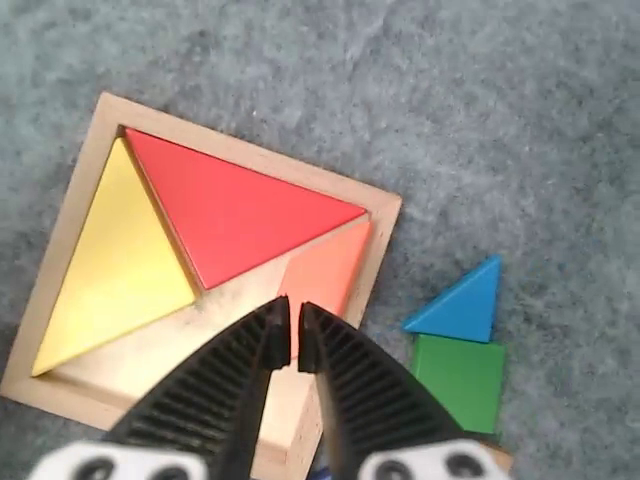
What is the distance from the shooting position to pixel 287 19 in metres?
0.183

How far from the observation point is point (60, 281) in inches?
6.87

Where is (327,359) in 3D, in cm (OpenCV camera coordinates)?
(0.3, 2.8, 10.1)

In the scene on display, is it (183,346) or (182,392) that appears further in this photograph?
(183,346)

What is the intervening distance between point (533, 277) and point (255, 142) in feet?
0.409

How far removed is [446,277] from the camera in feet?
0.606

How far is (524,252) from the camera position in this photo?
0.184 meters

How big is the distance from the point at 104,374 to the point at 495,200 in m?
0.171

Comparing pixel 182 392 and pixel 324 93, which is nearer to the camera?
pixel 182 392

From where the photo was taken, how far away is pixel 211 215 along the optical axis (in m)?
0.173

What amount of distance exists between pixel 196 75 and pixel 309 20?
0.166 feet

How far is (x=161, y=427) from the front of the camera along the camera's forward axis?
8.1cm

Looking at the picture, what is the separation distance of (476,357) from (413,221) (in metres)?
0.058

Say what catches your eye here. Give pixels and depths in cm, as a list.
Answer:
- blue triangle (462, 305): 17.7 cm
- green square (458, 379): 18.0 cm

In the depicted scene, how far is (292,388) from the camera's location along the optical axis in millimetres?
181

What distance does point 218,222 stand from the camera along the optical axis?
173 mm

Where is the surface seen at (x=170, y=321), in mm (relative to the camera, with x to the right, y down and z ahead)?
(-57, 34, 181)
